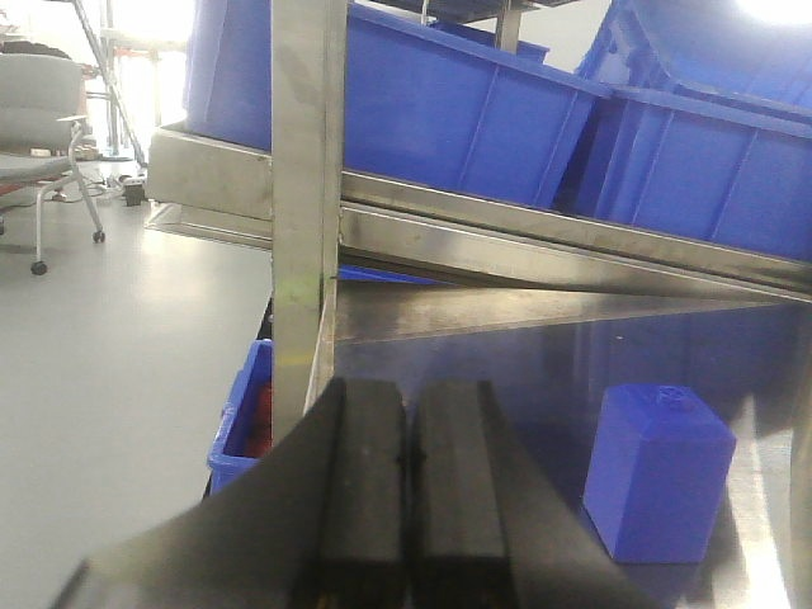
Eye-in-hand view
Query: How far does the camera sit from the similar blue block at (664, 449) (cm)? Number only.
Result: 27.9
